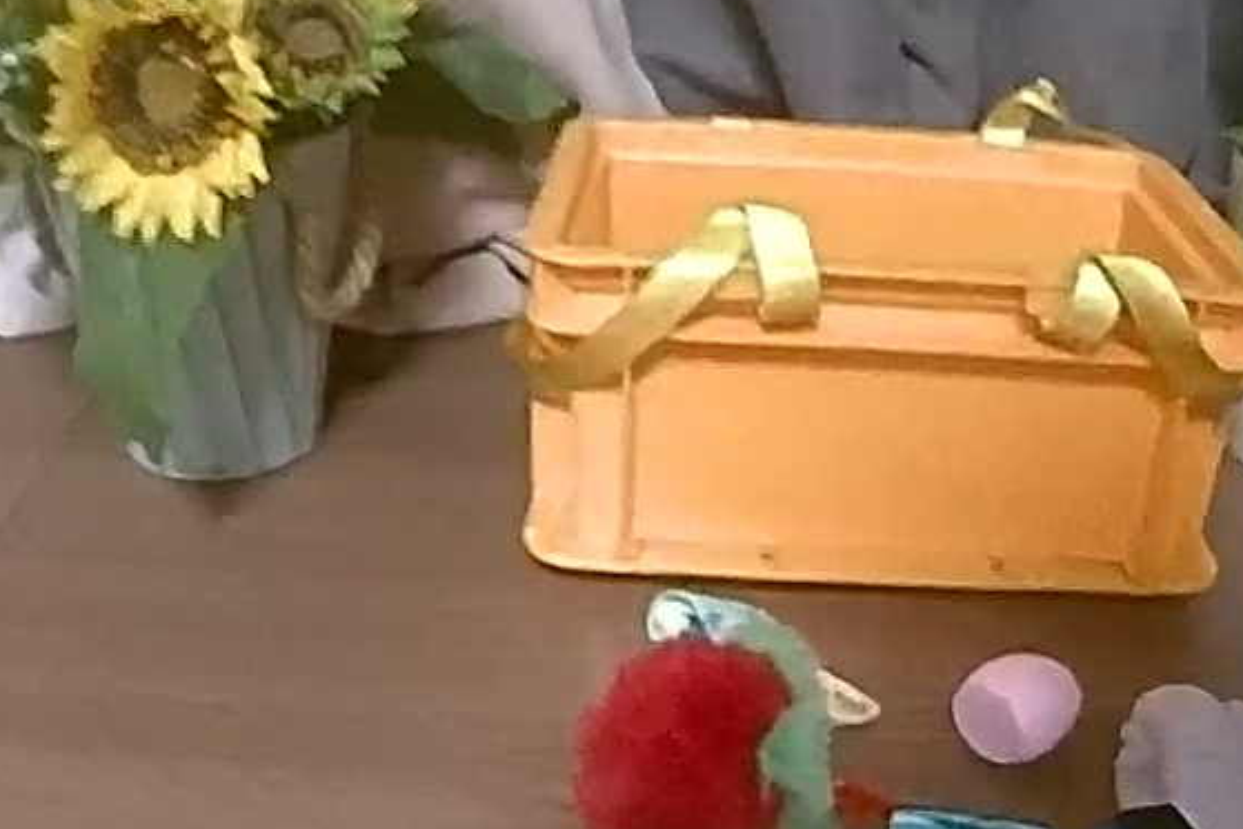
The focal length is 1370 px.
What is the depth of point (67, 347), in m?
0.77
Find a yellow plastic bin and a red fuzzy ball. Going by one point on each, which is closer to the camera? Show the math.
Yellow plastic bin: at (803, 354), depth: about 49.8 cm
Red fuzzy ball: at (665, 745), depth: about 39.1 cm
Comparison: 39.1 < 49.8
Closer to the camera: red fuzzy ball
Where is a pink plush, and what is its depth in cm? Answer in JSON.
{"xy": [1012, 705], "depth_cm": 42.9}
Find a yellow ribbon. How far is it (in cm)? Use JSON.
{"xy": [752, 234], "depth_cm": 47.2}
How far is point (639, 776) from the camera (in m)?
0.39
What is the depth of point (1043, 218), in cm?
62.3
